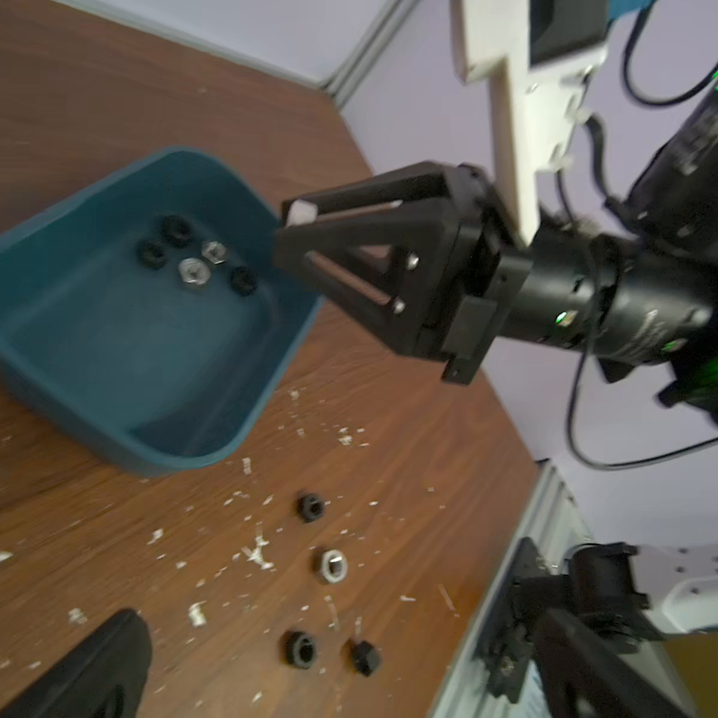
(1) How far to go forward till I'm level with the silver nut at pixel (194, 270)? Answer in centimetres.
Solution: about 29.9 cm
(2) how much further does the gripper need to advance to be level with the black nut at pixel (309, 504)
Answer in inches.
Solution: about 8.1 in
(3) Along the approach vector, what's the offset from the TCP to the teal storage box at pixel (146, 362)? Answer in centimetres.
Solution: about 21.8 cm
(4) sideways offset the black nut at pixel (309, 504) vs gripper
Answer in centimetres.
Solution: left: 2.3 cm
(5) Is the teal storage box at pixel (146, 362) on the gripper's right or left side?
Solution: left
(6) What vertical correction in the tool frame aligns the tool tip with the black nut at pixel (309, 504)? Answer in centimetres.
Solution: down: 14.9 cm
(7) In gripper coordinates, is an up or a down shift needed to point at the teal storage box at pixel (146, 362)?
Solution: down
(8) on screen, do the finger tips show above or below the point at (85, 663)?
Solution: above
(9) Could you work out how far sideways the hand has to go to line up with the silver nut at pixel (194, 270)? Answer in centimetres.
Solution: left: 12.5 cm
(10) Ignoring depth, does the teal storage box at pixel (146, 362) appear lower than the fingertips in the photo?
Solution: no
